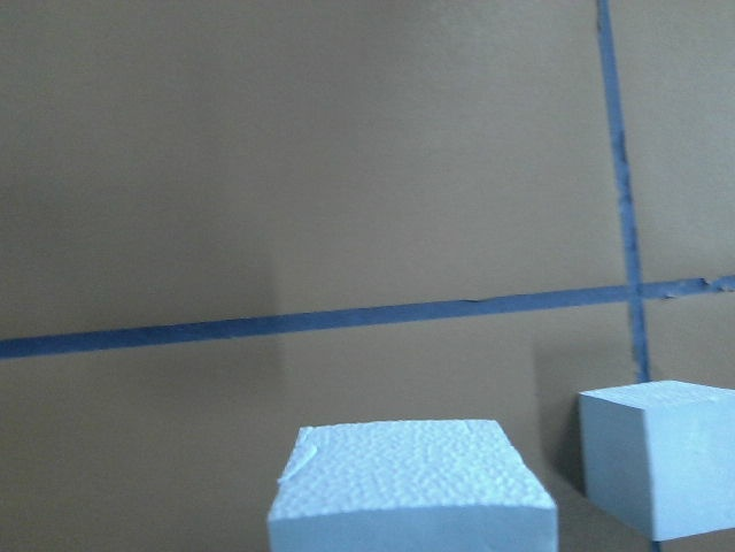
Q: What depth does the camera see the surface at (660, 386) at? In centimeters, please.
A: 30.1
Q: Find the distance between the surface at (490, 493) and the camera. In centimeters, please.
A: 12.3
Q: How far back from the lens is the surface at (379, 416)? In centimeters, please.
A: 29.0
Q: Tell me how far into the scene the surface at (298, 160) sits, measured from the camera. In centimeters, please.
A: 29.4
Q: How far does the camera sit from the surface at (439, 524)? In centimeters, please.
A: 11.8
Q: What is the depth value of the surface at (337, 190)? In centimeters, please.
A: 29.6
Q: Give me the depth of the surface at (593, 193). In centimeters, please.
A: 31.9
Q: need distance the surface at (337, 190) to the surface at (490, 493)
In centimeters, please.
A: 20.4
